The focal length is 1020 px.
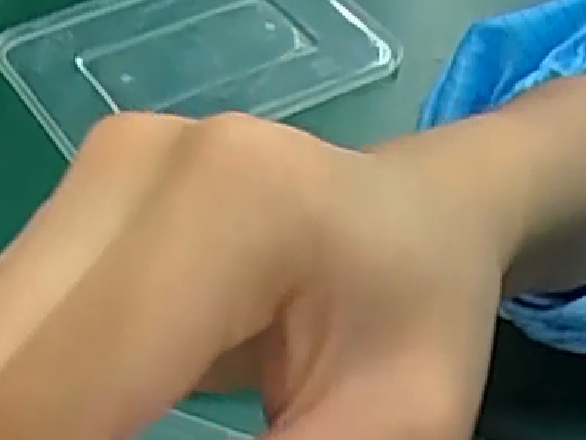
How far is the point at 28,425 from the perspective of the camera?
120 millimetres

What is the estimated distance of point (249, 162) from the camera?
0.445 feet

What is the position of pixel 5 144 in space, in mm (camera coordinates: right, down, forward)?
(-123, -32, 425)

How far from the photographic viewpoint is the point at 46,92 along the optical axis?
453mm

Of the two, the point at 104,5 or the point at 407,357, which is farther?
the point at 104,5

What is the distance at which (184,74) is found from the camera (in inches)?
18.59

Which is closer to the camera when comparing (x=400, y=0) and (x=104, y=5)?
(x=104, y=5)

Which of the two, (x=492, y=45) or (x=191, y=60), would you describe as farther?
(x=191, y=60)

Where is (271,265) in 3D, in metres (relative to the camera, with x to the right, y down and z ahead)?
(-0.003, 0.006, 0.135)

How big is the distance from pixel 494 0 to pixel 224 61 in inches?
12.78

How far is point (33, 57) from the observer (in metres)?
0.466

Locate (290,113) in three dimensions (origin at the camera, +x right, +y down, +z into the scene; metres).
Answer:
(-0.001, -0.048, 0.458)

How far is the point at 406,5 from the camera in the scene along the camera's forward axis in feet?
2.267

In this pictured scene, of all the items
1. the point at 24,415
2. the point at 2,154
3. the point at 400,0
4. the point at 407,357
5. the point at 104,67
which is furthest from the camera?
the point at 400,0

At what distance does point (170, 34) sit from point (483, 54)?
0.626ft

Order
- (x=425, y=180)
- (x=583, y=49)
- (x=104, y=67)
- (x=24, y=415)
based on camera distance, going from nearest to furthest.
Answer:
(x=24, y=415), (x=425, y=180), (x=583, y=49), (x=104, y=67)

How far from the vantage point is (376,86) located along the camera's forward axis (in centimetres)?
47.3

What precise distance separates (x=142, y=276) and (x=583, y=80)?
201 mm

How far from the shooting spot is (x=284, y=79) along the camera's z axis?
468mm

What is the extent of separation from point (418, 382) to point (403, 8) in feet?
1.872

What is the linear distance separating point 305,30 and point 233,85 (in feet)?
0.190

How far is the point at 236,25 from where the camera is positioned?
492mm
